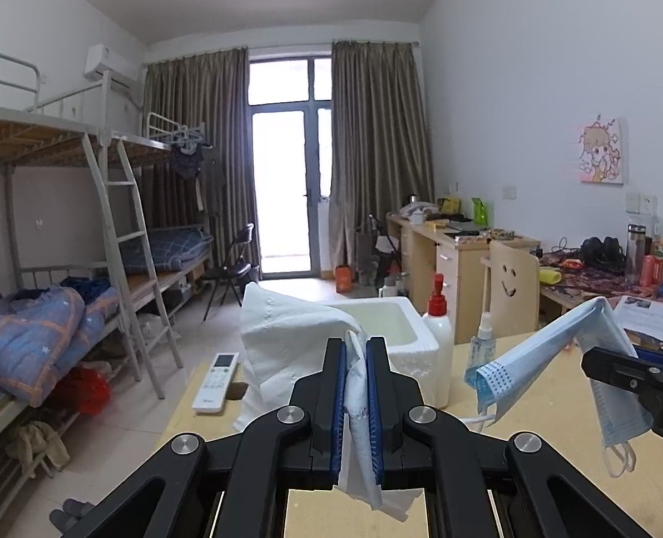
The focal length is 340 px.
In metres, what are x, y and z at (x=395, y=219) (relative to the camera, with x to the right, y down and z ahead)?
(0.604, -0.463, 3.178)

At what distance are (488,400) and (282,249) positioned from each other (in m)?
3.876

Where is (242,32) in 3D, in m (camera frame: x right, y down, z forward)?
(-1.088, -2.740, 3.215)

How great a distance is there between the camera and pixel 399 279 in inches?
113.99

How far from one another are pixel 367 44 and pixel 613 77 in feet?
9.927

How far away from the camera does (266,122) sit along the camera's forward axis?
3.629m

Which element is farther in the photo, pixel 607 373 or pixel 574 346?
pixel 574 346

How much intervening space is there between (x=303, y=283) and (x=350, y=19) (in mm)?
3147

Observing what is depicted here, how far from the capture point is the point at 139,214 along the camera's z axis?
1788 mm

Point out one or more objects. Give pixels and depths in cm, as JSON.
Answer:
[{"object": "crumpled white tissue", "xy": [285, 339], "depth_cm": 13.3}]

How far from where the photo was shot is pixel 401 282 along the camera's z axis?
9.506 ft

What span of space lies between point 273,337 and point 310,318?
0.66 inches

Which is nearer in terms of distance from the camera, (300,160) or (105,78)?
(105,78)

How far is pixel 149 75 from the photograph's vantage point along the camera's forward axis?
126.24 inches

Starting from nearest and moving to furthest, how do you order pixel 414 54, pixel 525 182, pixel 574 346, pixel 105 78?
pixel 574 346, pixel 105 78, pixel 525 182, pixel 414 54

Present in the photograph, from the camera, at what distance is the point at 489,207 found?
237.8 centimetres

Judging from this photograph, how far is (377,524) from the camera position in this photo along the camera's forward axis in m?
0.278

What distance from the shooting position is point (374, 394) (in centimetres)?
9.2
